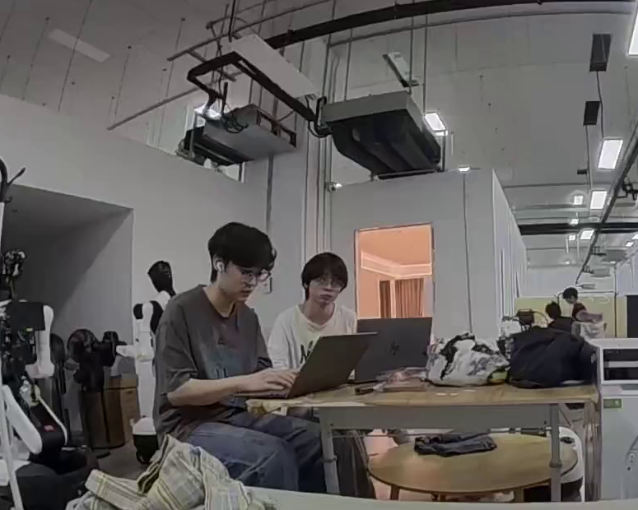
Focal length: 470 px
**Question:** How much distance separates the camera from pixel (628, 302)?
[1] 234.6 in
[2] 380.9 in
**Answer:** [1] 234.6 in

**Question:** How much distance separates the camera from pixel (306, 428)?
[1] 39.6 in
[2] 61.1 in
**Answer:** [2] 61.1 in

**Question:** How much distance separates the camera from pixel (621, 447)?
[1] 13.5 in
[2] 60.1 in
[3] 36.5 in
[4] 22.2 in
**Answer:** [3] 36.5 in

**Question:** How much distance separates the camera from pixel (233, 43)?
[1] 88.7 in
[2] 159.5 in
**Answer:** [2] 159.5 in

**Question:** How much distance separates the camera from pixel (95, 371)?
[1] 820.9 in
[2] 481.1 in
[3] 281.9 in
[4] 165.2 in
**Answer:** [4] 165.2 in

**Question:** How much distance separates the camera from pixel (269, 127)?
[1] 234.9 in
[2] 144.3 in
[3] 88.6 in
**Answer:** [1] 234.9 in

